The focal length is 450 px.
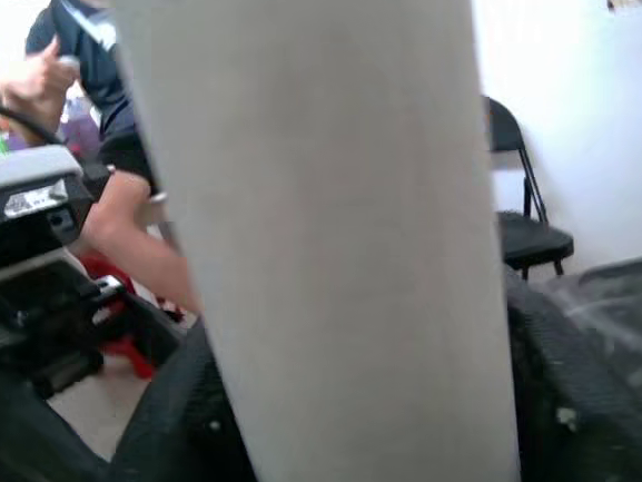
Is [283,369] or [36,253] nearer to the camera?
[283,369]

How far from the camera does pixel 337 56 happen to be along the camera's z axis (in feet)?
0.154

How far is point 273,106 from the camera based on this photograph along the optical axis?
49 millimetres

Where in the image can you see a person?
(109, 84)

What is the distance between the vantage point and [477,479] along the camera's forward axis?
0.057 m

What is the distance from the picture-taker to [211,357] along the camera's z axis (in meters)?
0.065

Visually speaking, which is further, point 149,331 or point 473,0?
point 149,331

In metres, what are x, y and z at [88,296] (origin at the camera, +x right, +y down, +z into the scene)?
(-0.097, 0.023, 0.191)

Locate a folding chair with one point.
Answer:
[524,216]

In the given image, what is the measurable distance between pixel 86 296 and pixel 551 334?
0.598 feet

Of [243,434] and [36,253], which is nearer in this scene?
[243,434]

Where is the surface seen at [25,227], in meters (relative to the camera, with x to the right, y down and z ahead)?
(-0.110, -0.005, 0.169)

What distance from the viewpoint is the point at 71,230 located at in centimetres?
19.0

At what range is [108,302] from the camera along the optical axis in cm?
19.9

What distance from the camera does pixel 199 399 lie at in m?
0.060

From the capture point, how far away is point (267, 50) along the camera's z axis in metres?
0.047

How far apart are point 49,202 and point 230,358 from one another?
0.498ft

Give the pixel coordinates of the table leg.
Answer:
(329, 227)

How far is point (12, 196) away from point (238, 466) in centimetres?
15.0

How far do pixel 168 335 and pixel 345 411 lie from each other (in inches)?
6.69
